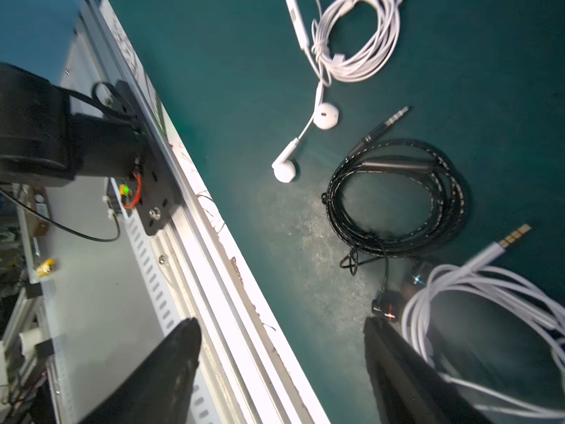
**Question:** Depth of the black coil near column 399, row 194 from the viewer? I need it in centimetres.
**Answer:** Approximately 14.8 centimetres.

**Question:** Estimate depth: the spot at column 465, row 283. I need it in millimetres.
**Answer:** I'd say 132 millimetres.

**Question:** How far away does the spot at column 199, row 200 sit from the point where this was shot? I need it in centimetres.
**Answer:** Its depth is about 24.5 centimetres.

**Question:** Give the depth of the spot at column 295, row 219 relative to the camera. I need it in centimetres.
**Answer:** That's 18.6 centimetres.

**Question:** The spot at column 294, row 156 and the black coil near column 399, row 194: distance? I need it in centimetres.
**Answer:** I'd say 7.9 centimetres.

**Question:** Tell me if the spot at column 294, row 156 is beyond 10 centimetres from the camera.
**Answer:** yes

